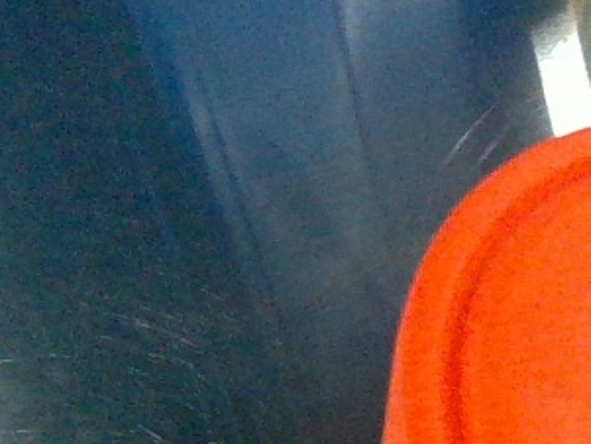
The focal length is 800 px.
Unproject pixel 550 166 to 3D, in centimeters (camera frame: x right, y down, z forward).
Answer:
(2.2, -0.5, 6.6)

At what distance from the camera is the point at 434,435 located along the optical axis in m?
0.056

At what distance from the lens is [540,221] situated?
0.208 ft

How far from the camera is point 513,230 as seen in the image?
6.3 cm

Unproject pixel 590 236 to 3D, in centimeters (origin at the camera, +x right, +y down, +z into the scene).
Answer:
(2.4, 0.1, 6.2)

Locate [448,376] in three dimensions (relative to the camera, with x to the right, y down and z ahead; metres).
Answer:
(0.011, 0.011, 0.058)

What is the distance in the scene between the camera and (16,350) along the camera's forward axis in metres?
0.164

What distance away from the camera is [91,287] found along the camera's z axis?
0.571ft

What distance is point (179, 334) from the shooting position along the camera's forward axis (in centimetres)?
16.4

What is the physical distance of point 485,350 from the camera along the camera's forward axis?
59mm

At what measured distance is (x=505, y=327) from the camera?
0.059m

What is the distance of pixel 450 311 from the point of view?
2.38 inches
